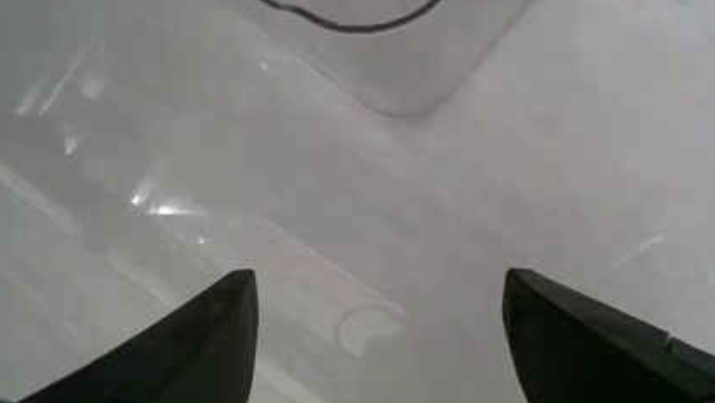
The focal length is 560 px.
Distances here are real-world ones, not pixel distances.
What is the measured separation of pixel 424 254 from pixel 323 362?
0.067 meters

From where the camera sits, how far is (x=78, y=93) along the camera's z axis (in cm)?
31.1

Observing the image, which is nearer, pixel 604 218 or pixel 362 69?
pixel 604 218

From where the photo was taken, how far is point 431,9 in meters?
0.279

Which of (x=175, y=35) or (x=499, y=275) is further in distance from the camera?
(x=175, y=35)

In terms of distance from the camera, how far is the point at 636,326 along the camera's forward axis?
3.18 inches

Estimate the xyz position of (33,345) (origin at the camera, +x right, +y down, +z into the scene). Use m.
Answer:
(-0.169, 0.075, 0.282)

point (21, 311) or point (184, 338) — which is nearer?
point (184, 338)

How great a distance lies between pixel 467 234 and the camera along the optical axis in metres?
0.252

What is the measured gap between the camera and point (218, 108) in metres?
0.290

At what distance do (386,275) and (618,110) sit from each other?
12.7cm

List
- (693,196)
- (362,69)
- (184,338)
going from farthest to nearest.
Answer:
(362,69), (693,196), (184,338)

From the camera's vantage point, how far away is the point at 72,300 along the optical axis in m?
0.283

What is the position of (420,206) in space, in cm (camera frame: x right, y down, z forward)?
(2.9, 0.2, 25.9)

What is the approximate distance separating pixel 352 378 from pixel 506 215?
10.0cm

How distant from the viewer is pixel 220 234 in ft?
0.902

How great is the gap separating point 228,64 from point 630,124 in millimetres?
199

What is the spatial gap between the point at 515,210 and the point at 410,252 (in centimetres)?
5.0

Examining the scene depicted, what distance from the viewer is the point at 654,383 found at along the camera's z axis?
0.065m

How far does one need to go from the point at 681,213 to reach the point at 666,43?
7.8cm

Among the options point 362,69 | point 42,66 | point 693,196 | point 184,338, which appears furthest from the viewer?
point 42,66

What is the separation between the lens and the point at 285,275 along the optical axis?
0.264 m

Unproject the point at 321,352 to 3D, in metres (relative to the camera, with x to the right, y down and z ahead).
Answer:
(-0.017, 0.069, 0.253)
